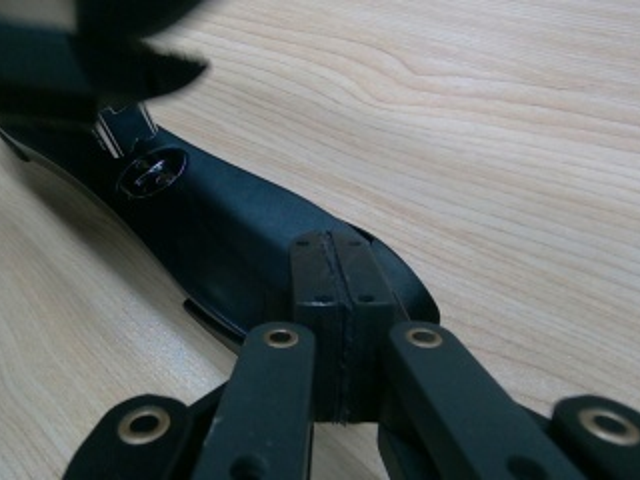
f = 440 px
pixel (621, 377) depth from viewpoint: 4.3 in.
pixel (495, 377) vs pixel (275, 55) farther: Pixel (275, 55).
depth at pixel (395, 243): 5.6 in.
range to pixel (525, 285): 5.0 in.
